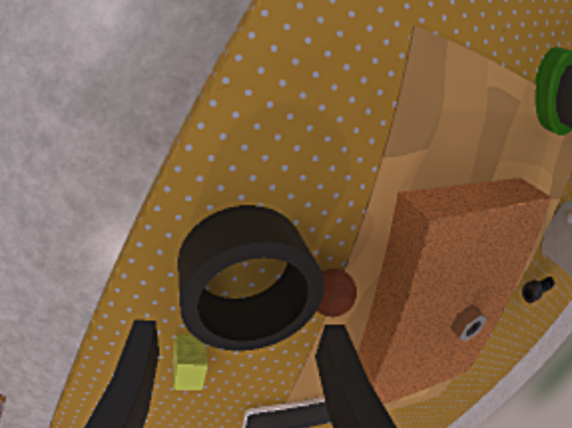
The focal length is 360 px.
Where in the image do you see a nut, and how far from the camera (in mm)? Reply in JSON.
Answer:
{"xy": [465, 321], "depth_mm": 310}

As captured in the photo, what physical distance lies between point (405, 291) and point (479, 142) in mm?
146

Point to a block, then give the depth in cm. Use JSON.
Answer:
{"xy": [188, 363], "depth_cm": 26.7}

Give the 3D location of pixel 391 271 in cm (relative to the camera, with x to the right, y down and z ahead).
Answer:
(9.4, 5.0, 30.1)

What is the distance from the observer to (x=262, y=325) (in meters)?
0.263

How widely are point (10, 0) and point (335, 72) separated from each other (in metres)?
0.955

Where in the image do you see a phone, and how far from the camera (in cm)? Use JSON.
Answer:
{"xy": [286, 417], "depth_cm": 40.0}

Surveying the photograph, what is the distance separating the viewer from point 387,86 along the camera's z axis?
23.7 cm

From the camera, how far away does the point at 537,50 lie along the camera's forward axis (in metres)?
0.262

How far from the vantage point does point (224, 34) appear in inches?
33.46

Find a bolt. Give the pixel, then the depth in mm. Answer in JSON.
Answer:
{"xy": [535, 289], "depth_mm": 424}

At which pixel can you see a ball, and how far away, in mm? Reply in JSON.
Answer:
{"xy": [337, 293], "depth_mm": 266}

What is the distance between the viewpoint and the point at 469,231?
26.3 cm

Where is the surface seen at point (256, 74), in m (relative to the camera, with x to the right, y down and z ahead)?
(-0.016, -0.086, 0.207)

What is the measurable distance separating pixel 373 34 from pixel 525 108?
0.190m

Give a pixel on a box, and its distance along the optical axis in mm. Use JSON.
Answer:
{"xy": [445, 277], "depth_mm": 282}

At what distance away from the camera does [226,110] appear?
0.696 ft

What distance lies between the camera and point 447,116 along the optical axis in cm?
26.1

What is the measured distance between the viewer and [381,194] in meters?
0.277
